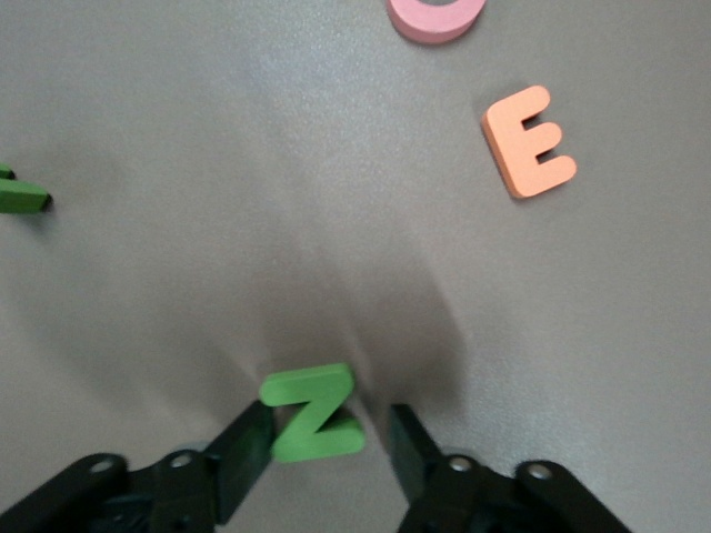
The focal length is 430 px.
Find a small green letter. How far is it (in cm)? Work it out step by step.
Location: (322, 388)
Opposite edges: (303, 369), (320, 457)
Apparent size = √((320 − 303)² + (457 − 369)²) = 90 px
Real size ≈ 3.0 cm
Depth = focal length × real size ÷ apparent size = 430 × 3.0 ÷ 90 = 14.3 cm
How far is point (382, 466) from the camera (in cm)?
15.4
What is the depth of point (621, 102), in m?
0.141
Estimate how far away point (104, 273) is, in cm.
14.8
